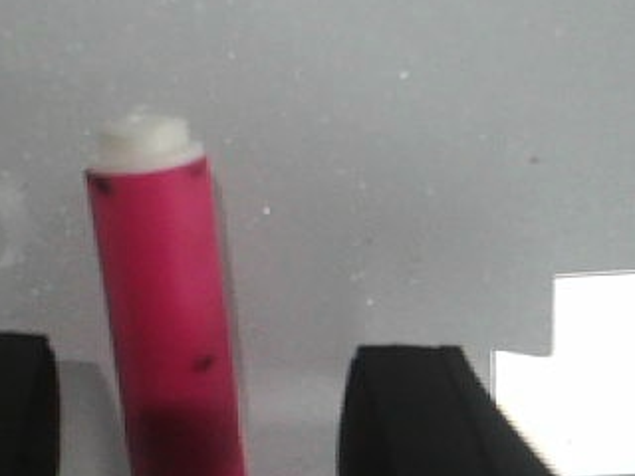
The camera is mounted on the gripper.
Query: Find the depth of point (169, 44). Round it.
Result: I'd say 13 cm.
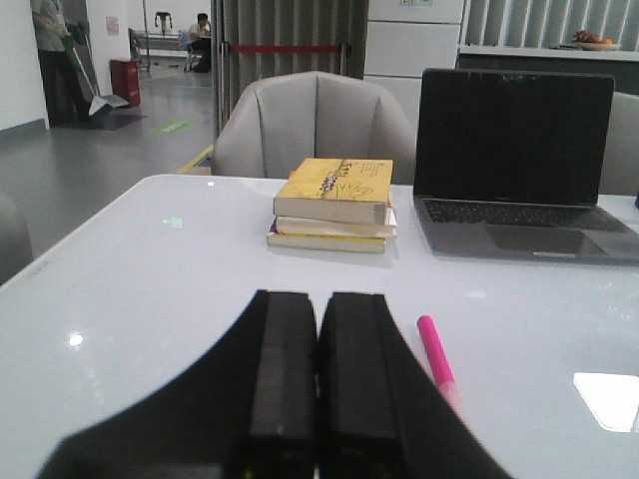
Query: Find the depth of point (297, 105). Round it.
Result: I'd say 116 cm.
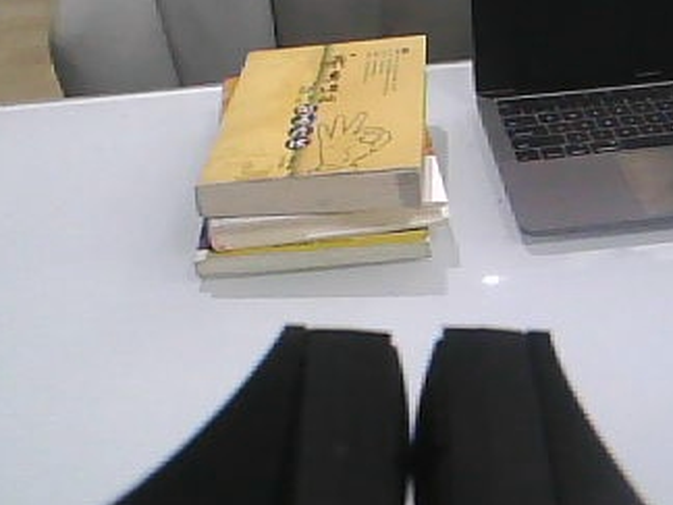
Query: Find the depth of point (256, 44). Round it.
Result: I'd say 117 cm.
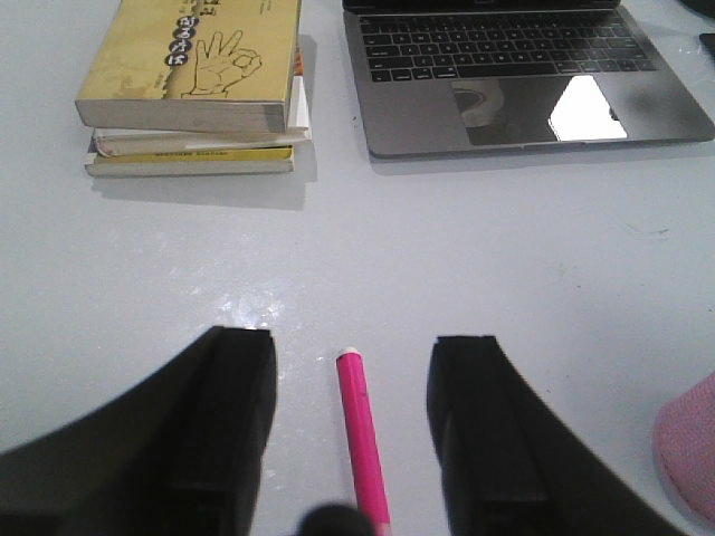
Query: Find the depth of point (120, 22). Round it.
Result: I'd say 44 cm.
